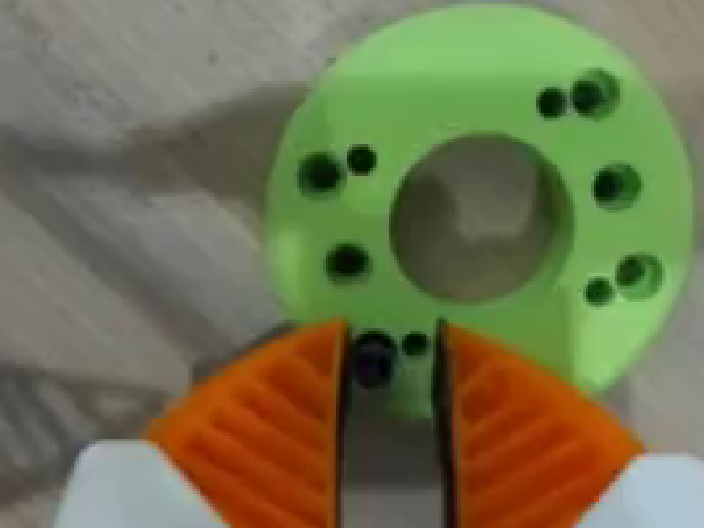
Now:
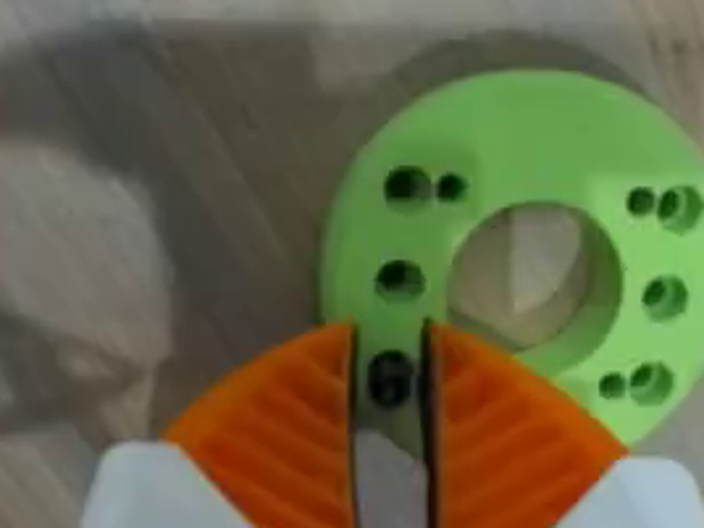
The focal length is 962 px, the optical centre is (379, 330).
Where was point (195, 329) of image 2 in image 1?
[203, 346]
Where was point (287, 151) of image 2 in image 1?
[240, 156]
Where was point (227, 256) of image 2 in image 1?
[212, 269]
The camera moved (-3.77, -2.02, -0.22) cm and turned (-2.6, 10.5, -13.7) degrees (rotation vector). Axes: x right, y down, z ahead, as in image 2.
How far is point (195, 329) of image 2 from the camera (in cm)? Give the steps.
Match in image 1: (203, 346)
Lens distortion: small
With the camera's turn undone = (203, 346) rotated by (2.6, -10.5, 13.7) degrees = (20, 236)
Disparity in x = 20 − 195 = -175 px
Pixels from centre = 20 − 379 = -359 px
Depth = (focal length × move right − pixels from centre × move ahead) / disparity = (962 × (-3.77) − (-359) × (-0.22)) / (-175) = (-3626.74 − 78.98) / (-175) = -3705.72 / (-175) = 21.2 cm
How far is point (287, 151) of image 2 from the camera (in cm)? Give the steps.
Match in image 1: (240, 156)
Lens distortion: small
With the camera's turn undone = (240, 156) rotated by (2.6, -10.5, 13.7) degrees = (106, 52)
Disparity in x = 106 − 287 = -181 px
Pixels from centre = 106 − 379 = -273 px
Depth = (focal length × move right − pixels from centre × move ahead) / disparity = (962 × (-3.77) − (-273) × (-0.22)) / (-181) = (-3626.74 − 60.06) / (-181) = -3686.8 / (-181) = 20.4 cm
